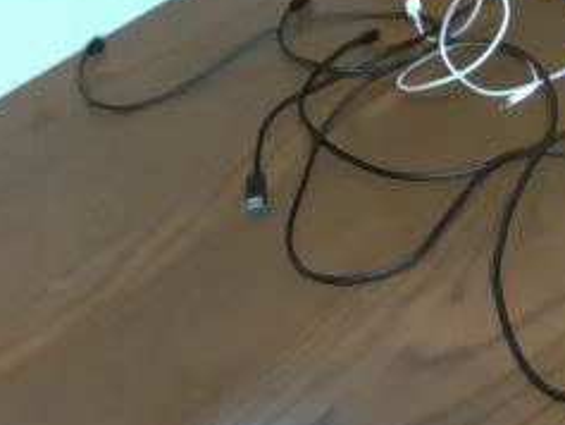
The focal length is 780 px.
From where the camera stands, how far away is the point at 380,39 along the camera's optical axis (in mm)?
696

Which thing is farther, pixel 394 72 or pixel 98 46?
pixel 98 46

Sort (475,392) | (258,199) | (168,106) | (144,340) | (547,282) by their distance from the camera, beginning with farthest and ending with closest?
(168,106)
(258,199)
(144,340)
(547,282)
(475,392)

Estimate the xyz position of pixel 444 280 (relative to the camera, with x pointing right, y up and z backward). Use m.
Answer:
(0.103, -0.043, -0.492)

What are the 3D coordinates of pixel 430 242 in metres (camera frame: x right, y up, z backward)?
(0.099, -0.020, -0.516)

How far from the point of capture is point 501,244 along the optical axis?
500 millimetres

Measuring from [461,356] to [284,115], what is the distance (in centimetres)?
27.9

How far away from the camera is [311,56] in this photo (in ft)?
2.316

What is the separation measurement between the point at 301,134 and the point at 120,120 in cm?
18.2

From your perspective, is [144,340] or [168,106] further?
[168,106]

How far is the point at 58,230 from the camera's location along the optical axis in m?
0.618

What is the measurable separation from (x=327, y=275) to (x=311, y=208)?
2.64 inches

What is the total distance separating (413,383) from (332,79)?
0.311 m

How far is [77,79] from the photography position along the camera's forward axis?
78.1 centimetres

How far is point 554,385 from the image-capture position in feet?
1.389

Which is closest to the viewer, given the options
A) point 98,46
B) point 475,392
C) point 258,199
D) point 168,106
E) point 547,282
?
point 475,392

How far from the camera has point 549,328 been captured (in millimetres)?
449

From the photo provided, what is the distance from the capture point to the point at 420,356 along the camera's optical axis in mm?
458

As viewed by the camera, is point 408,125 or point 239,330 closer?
point 239,330

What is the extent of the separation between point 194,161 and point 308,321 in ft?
0.663

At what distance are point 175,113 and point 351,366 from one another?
32.3 cm

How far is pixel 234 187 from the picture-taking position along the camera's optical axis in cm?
60.5

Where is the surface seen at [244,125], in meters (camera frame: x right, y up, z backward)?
(-0.032, 0.073, -0.657)
